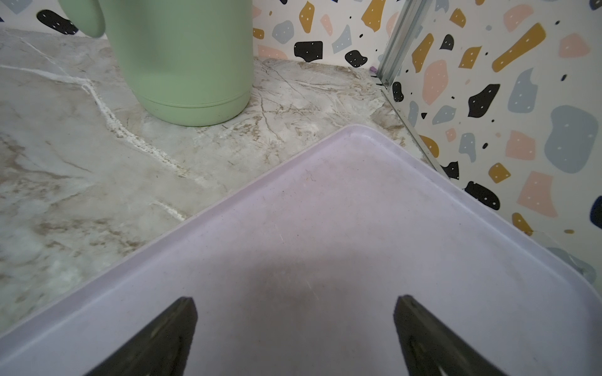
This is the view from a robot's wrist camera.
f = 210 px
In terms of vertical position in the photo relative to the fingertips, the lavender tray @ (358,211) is further up.
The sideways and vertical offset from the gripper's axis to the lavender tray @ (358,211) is 58 millimetres to the right and 22 millimetres down.
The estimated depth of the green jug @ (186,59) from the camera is 177 millimetres.
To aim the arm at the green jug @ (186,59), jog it 95 millimetres to the left and 99 millimetres up.
